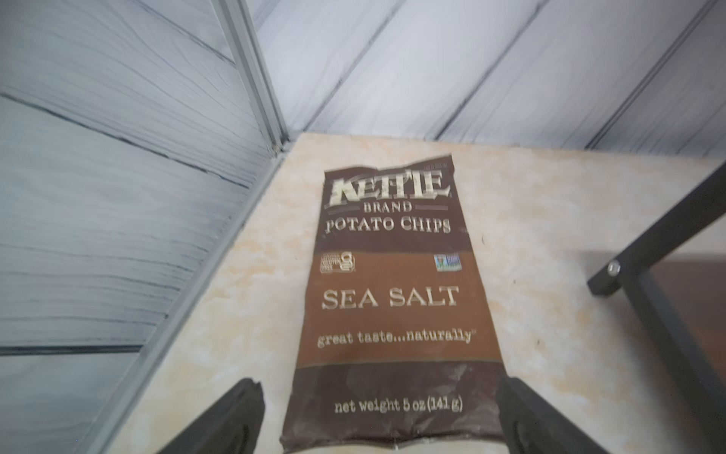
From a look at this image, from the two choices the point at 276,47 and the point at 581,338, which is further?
the point at 276,47

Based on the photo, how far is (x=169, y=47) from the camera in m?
0.267

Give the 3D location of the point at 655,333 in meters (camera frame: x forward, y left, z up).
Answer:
(0.162, -0.184, -0.058)

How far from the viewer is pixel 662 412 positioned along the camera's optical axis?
17.2cm

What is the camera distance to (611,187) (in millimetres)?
301

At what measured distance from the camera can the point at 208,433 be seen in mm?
65

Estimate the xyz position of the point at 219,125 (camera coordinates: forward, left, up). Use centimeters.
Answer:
(33.9, 19.8, 13.7)

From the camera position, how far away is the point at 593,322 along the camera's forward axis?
0.208 meters

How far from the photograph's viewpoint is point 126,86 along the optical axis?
23.7 cm

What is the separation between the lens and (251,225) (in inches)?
11.44

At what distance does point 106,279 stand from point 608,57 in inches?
22.43

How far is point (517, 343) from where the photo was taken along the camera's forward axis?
0.662ft

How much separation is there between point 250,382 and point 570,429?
0.094 meters

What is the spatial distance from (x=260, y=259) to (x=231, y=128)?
205mm

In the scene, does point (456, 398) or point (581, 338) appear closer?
point (456, 398)

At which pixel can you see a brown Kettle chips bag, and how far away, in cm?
(392,294), 21.3 cm

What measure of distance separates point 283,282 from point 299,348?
70 mm

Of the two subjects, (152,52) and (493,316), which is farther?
(152,52)
